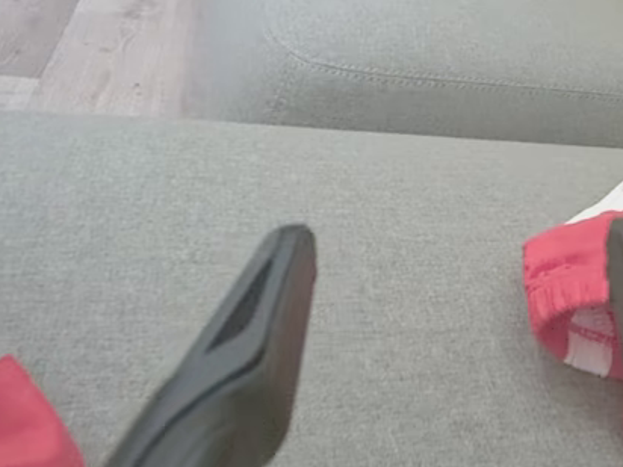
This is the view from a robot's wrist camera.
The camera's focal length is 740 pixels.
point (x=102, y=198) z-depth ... 34.1 centimeters
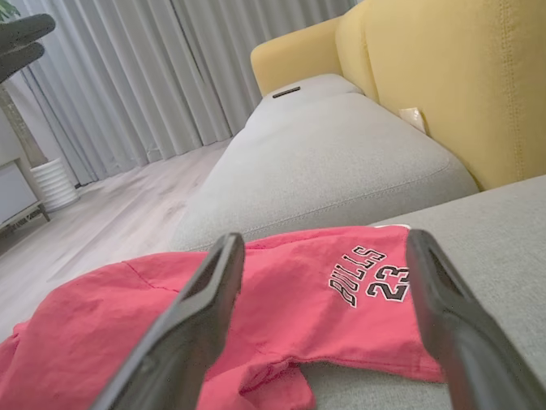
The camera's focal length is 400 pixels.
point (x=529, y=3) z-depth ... 46.6 centimeters
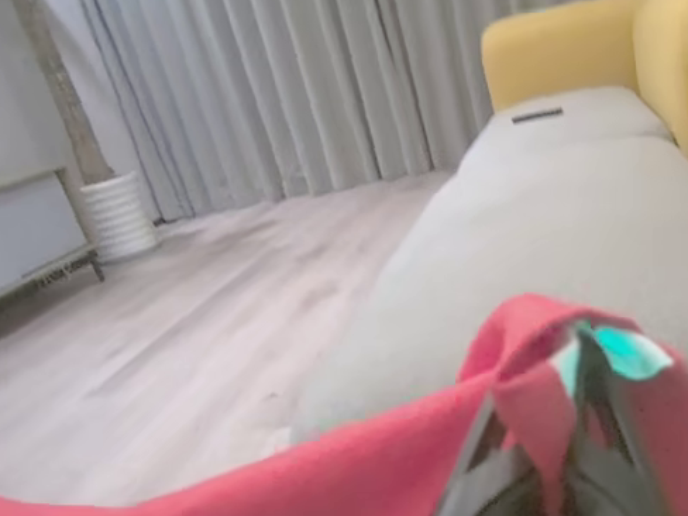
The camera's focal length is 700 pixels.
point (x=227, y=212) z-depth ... 420.5 centimeters
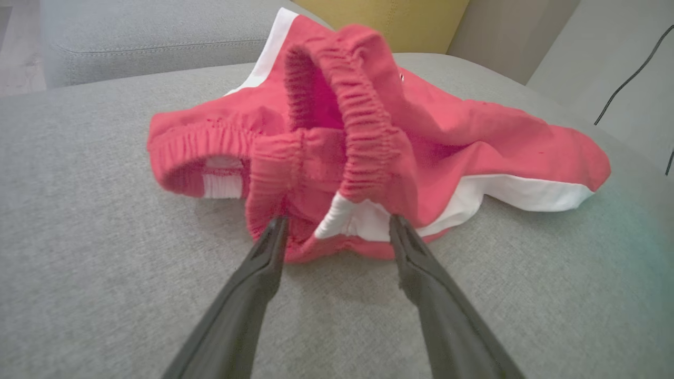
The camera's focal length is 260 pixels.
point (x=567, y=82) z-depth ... 77.2 centimeters
